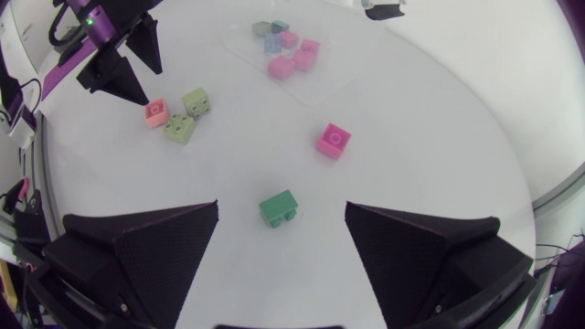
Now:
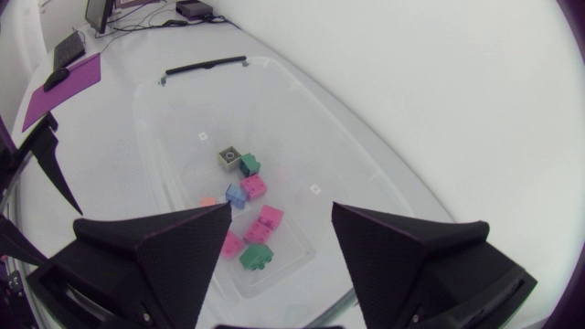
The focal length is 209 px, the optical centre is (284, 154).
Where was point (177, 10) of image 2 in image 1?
out of view
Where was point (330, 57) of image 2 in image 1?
out of view
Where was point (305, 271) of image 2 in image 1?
[350, 85]
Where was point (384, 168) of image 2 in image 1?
[385, 38]
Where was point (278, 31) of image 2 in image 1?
out of view
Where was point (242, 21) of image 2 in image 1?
out of view
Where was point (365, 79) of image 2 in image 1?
out of view
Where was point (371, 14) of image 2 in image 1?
out of view
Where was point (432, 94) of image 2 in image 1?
out of view
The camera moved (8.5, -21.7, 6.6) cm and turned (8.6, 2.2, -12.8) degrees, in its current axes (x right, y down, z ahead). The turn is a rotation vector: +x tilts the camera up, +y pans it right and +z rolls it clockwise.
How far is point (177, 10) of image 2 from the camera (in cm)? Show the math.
Same point in image 1: out of view, so can't triangulate
Depth ≈ 77.0 cm
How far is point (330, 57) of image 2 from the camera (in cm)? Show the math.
Same point in image 1: out of view, so can't triangulate
Depth ≈ 52.4 cm
